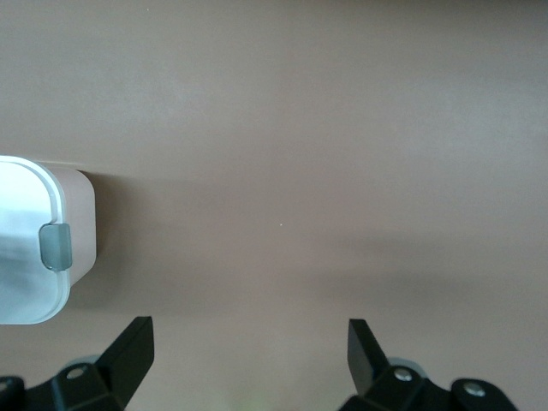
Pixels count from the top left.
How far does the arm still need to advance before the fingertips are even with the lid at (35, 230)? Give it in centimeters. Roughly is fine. 28 cm ahead.
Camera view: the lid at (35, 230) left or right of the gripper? Confirmed: left.
